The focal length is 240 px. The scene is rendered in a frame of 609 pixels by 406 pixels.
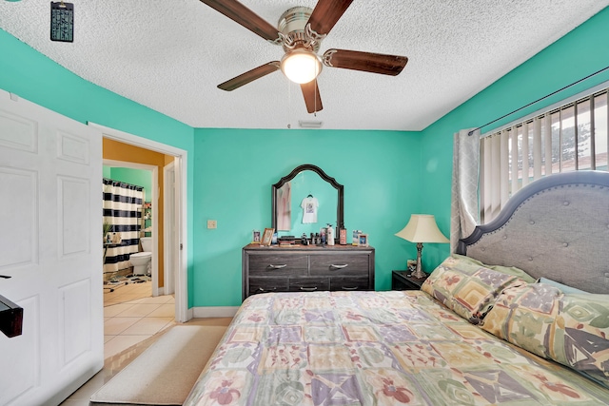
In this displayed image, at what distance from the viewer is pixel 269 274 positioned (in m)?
2.71

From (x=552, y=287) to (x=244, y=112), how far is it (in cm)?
281

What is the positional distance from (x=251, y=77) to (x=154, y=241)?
11.0ft

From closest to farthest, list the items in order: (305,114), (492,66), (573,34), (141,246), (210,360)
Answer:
(210,360) → (573,34) → (492,66) → (305,114) → (141,246)

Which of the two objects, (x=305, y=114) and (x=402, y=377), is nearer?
(x=402, y=377)

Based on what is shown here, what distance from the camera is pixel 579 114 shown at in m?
1.37

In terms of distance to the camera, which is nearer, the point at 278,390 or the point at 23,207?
the point at 278,390

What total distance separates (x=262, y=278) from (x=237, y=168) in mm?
1460

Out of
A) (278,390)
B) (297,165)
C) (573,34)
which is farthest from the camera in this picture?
(297,165)

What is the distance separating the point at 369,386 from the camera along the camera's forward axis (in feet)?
3.09

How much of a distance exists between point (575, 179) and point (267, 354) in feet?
6.40

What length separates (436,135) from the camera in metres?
2.84

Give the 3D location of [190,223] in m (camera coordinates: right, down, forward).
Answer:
(-1.49, 0.27, 3.10)

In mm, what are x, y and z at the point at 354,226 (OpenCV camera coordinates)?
(673, 321, 3186)

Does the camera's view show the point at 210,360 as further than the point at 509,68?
No

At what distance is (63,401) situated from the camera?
5.62ft

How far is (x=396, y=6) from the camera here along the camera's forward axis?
1.25m

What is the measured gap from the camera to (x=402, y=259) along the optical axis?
3188 mm

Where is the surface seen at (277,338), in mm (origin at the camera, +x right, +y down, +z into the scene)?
(-149, 750, 1302)

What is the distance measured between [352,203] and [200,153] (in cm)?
214

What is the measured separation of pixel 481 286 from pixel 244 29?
2.18 metres

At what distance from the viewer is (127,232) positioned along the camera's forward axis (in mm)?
4992

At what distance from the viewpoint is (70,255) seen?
1.77 m
